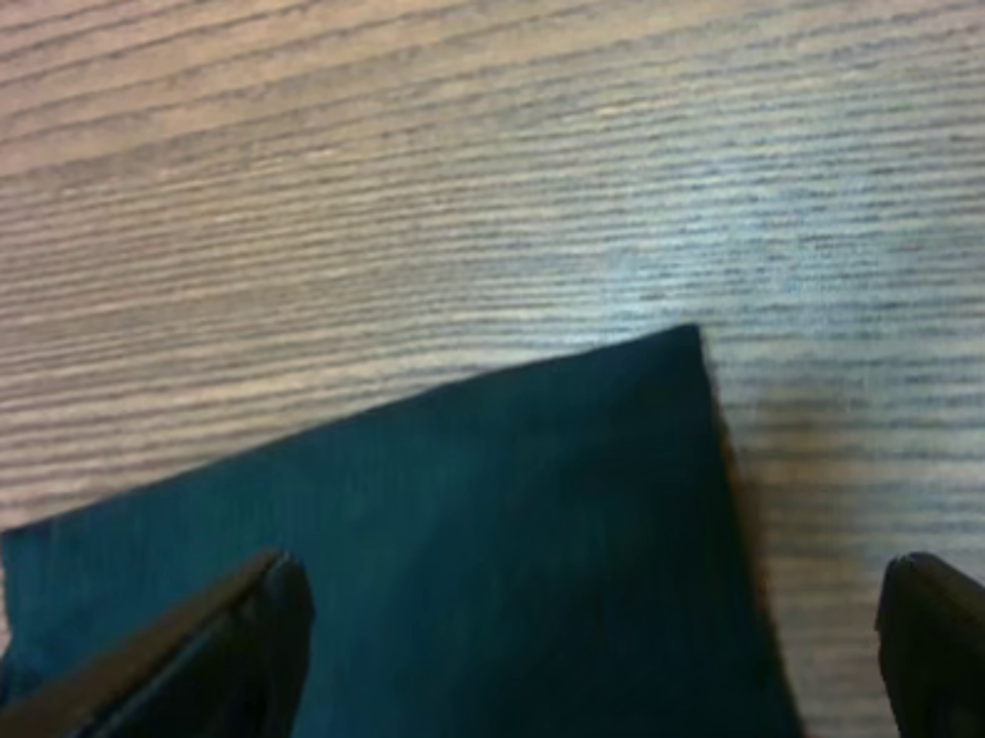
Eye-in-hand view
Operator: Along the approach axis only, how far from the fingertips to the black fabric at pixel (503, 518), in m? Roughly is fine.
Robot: 0.05 m
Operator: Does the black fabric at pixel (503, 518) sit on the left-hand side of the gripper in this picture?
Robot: yes
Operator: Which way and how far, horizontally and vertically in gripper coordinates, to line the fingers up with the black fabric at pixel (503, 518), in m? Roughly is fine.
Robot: left by 0.02 m, down by 0.03 m
